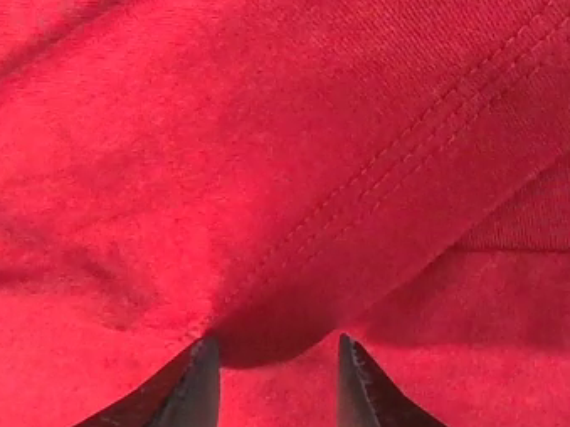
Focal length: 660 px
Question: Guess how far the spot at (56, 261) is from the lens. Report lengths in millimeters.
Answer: 150 millimeters.

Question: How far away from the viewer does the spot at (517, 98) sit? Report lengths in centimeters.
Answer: 12.0 centimeters.

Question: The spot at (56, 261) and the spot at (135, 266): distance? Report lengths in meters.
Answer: 0.018 meters.

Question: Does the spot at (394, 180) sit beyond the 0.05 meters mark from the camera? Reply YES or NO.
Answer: YES.

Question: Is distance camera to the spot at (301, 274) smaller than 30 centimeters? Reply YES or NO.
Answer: YES.

